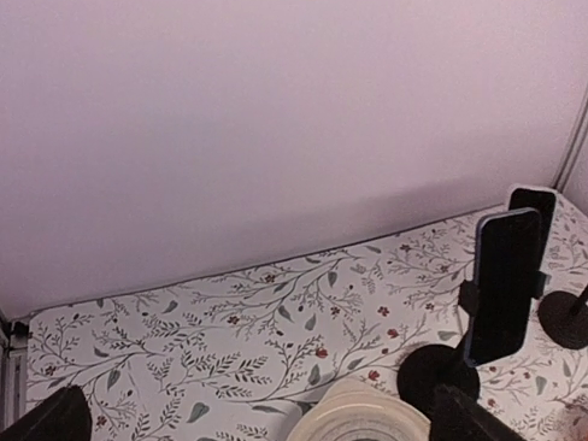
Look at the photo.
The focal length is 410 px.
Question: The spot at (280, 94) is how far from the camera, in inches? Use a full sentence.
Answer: Along the camera's viewing axis, the spot at (280, 94) is 19 inches out.

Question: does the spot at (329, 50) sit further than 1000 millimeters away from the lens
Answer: No.

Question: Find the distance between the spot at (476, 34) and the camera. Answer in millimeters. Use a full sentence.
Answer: From the lens, the spot at (476, 34) is about 532 millimeters away.

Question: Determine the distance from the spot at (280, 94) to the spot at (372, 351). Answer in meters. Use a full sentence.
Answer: The Euclidean distance from the spot at (280, 94) to the spot at (372, 351) measures 0.35 meters.

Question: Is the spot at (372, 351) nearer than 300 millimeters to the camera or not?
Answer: No.

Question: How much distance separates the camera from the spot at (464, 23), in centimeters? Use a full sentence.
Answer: The distance between the lens and the spot at (464, 23) is 51 centimeters.

